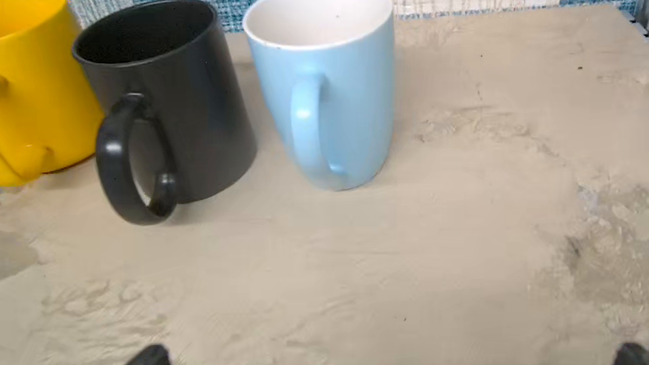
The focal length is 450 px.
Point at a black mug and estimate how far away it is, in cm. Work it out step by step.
Location: (175, 133)
Endpoints: (132, 7), (190, 200)
Span in the image = √((190 − 132)² + (200 − 7)²) = 202 px
Physical span ≈ 12.2 cm
Distance from the camera = focal length × physical span / span in the image = 450 × 12.2 / 202 = 27.2 cm
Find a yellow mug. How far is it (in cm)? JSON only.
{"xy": [24, 114], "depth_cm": 28.1}
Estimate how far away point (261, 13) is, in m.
0.26
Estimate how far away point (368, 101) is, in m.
0.25
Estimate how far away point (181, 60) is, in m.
0.24
